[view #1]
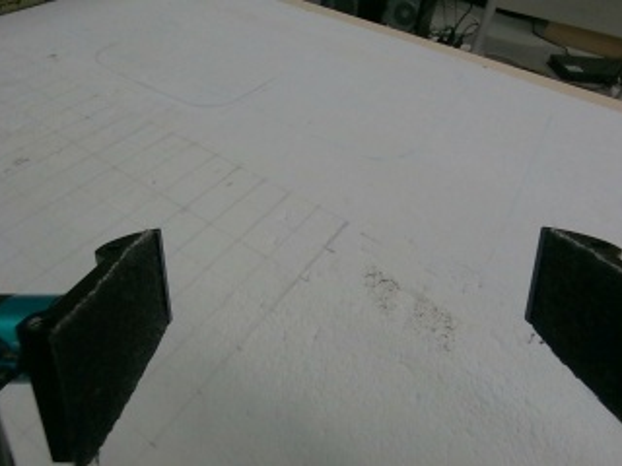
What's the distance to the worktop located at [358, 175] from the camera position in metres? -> 0.267
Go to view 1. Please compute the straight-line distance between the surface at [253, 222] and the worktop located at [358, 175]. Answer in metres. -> 0.078
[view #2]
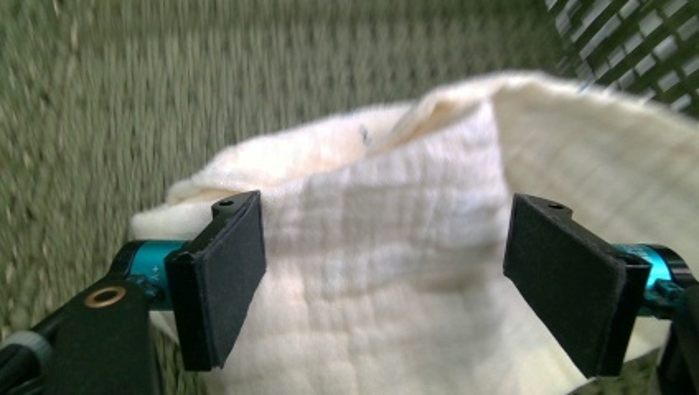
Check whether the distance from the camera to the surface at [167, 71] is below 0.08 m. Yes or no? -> No.
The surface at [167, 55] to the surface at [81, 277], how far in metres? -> 0.105
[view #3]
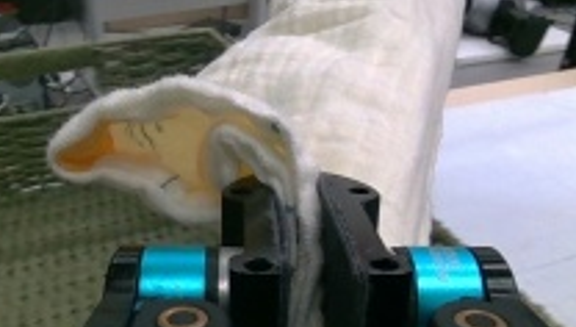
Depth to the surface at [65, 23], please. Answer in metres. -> 2.678
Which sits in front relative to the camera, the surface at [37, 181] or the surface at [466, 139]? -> surface at [37, 181]
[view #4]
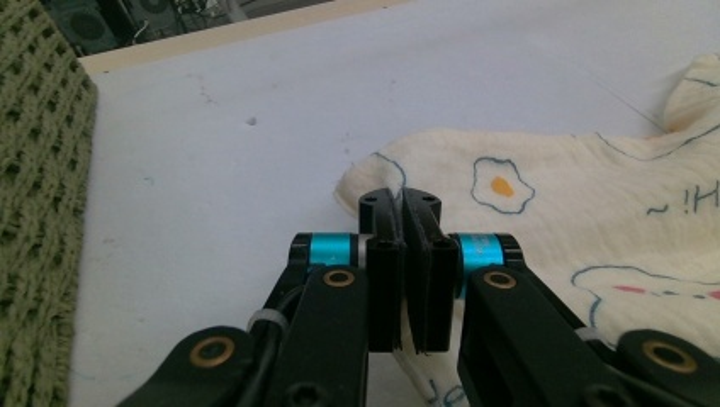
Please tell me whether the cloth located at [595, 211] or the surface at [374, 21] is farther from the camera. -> surface at [374, 21]
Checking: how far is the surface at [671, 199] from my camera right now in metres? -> 0.137
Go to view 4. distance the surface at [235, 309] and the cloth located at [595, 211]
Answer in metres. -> 0.134
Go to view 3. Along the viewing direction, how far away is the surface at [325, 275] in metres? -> 0.097
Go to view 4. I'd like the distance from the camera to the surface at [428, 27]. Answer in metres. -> 0.254
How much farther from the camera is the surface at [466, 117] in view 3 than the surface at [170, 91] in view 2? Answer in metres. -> 0.474
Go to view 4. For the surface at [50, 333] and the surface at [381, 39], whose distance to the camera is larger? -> surface at [381, 39]
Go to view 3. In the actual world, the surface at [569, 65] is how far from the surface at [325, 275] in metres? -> 1.716
